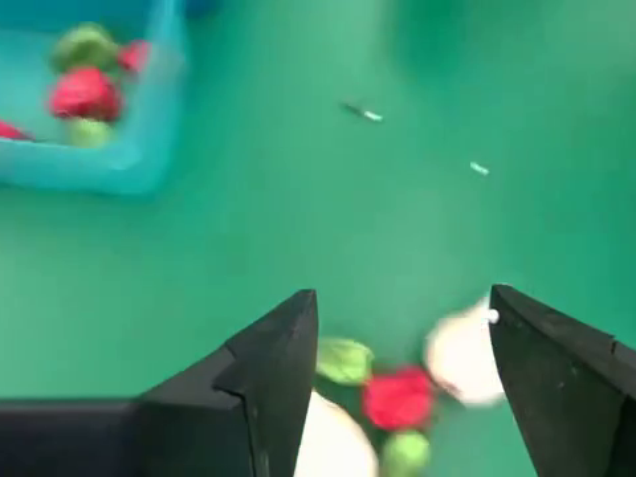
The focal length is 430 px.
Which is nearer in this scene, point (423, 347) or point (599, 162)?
point (423, 347)

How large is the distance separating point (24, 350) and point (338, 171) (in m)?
0.201

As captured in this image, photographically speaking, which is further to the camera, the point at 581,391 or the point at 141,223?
the point at 141,223

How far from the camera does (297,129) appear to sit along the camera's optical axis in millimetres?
286

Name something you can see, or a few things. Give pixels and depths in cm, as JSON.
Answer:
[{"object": "red chili", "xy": [396, 395], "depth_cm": 21.0}]

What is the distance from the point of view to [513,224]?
26.1cm

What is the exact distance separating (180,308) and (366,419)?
0.388ft

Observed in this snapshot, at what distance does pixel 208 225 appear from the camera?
26.2 centimetres

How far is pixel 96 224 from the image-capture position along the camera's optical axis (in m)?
0.263

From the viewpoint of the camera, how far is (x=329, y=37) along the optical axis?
31.2 centimetres

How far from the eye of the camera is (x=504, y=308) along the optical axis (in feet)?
0.297

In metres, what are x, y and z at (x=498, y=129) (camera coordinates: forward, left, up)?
(0.284, -0.124, 0.075)

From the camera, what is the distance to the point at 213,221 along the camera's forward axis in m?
0.263

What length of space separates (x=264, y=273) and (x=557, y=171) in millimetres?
202

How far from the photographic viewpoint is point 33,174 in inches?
9.83

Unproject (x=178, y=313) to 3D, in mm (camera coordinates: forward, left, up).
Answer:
(245, 77, -42)

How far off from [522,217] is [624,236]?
6.7 centimetres
